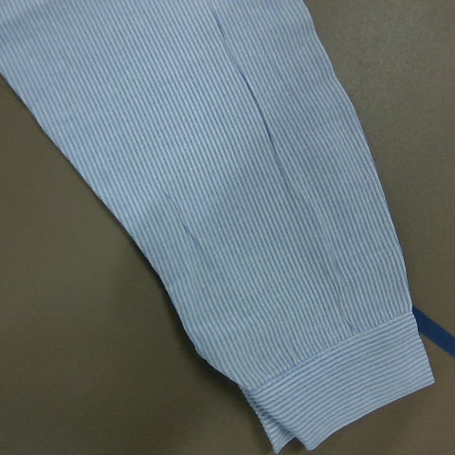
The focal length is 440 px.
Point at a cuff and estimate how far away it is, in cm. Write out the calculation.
Location: (374, 369)
Endpoints: (276, 421), (423, 345)
Size in pixels = sqrt((423 - 276)**2 + (421 - 345)**2) = 165 px
Physical size ~ 9.3 cm
Depth = focal length * physical size / size in pixels = 440 * 9.3 / 165 = 24.8 cm
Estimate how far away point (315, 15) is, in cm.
25.8
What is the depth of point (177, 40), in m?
0.248
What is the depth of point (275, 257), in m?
0.241
